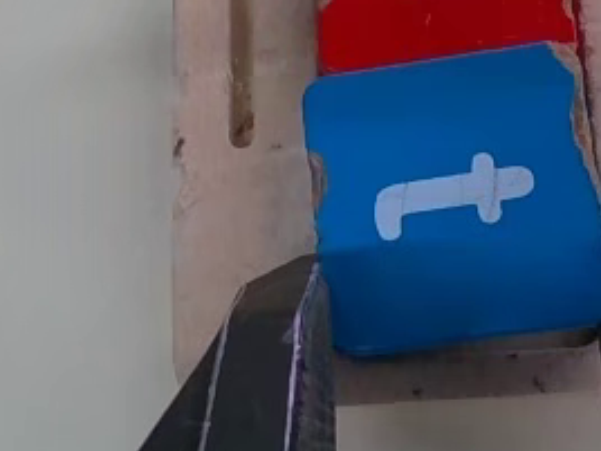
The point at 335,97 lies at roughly 0.10 m from the camera.
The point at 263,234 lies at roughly 0.11 m from the camera.
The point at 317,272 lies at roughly 0.09 m from the camera.
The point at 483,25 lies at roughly 0.10 m from the camera.
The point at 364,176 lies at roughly 0.09 m from the camera.
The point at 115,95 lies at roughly 0.12 m from the camera.
